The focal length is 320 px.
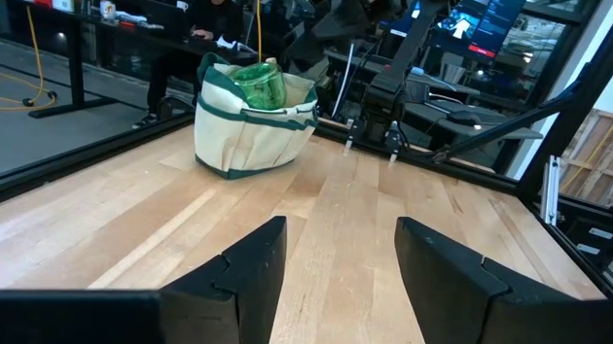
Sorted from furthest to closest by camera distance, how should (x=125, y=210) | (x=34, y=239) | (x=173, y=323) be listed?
(x=125, y=210), (x=34, y=239), (x=173, y=323)

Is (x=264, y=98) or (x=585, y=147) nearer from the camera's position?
(x=264, y=98)

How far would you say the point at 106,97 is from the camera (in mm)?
2835

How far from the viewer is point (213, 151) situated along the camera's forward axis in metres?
0.45

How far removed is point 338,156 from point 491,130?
368 millimetres

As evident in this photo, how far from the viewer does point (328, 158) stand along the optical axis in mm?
648

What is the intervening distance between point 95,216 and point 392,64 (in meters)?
0.62

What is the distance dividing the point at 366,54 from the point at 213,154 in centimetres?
104.0

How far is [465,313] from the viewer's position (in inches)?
2.56

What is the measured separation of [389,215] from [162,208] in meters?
0.32

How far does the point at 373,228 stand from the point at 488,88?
12.214ft

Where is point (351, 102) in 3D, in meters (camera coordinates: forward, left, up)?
(1.286, -0.184, 0.284)

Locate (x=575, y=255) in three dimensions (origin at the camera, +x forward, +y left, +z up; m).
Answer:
(0.520, -0.456, -0.141)

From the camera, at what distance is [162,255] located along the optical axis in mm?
304

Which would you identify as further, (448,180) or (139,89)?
(139,89)

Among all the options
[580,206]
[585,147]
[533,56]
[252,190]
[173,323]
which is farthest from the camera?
[533,56]

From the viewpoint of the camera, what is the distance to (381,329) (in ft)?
0.94

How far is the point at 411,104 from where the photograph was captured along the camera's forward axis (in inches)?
45.13

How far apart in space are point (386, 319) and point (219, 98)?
32.9cm

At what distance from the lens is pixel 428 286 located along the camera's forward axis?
8.1 centimetres

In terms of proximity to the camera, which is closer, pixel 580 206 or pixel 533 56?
pixel 580 206

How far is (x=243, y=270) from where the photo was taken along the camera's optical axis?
6.7cm

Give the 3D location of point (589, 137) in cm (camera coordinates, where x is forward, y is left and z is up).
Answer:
(296.8, -272.5, 33.4)
